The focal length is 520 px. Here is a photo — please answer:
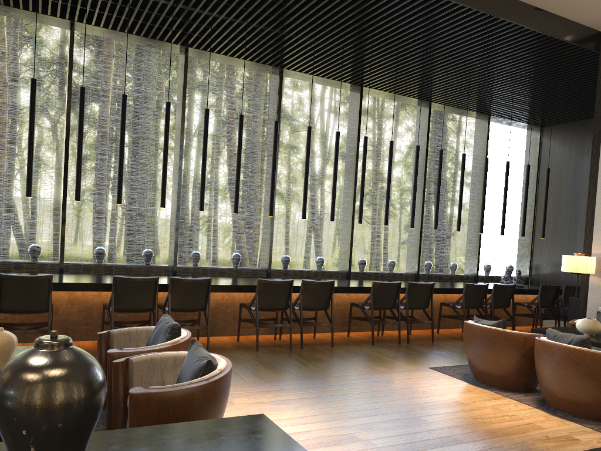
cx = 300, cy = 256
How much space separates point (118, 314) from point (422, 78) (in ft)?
18.2

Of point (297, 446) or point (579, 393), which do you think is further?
point (579, 393)

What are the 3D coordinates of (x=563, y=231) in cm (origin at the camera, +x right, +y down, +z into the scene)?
(523, -50, 1032)

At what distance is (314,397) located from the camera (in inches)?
172

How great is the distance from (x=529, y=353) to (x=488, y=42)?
4.01 m

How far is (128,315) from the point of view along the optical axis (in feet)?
20.1

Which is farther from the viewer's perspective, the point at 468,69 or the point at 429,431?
the point at 468,69

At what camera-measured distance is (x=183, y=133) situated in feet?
24.5

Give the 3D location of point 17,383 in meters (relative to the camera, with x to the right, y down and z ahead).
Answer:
(-0.77, 0.35, 1.41)

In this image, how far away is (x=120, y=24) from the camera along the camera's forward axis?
6.72 m

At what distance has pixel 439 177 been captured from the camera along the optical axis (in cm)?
816

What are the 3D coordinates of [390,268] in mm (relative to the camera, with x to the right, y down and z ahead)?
(1641, 225, 9465)

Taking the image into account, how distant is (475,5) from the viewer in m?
5.63

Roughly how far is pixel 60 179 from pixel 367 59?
4.56 meters

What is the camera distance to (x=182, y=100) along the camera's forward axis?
7435 millimetres

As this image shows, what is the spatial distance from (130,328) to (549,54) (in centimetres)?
629

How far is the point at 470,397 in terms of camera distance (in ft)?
15.3

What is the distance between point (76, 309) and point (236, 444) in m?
4.47

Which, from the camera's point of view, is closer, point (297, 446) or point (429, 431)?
point (297, 446)

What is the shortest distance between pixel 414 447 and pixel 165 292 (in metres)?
3.52

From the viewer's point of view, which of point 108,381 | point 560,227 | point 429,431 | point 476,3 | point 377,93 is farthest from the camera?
point 560,227

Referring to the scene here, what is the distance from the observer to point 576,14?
620 cm

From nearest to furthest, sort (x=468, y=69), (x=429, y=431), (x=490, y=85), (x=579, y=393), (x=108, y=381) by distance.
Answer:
(x=108, y=381) < (x=429, y=431) < (x=579, y=393) < (x=468, y=69) < (x=490, y=85)
